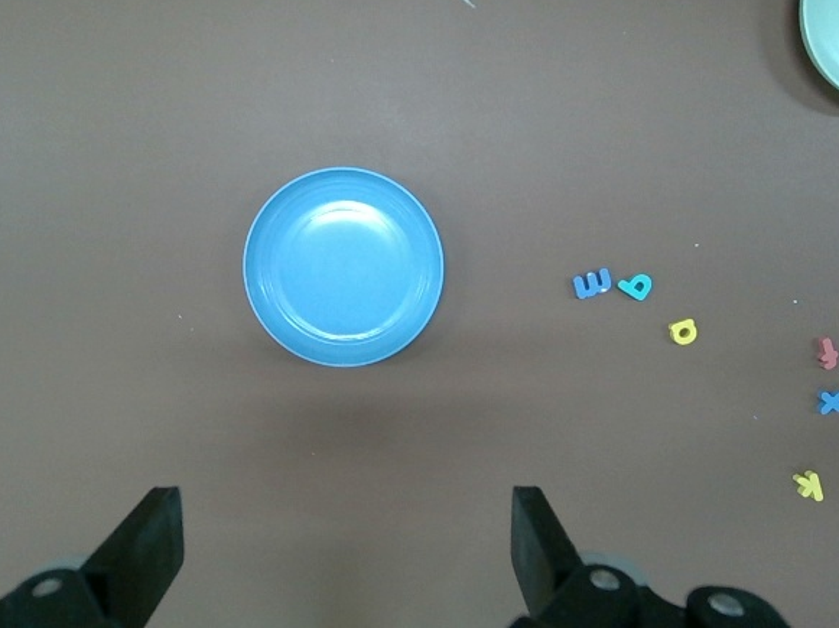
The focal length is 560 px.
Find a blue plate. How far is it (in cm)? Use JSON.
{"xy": [344, 266], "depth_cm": 56.6}
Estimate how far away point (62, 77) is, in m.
0.55
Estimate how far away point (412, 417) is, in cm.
59.4
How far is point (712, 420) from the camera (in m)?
0.59
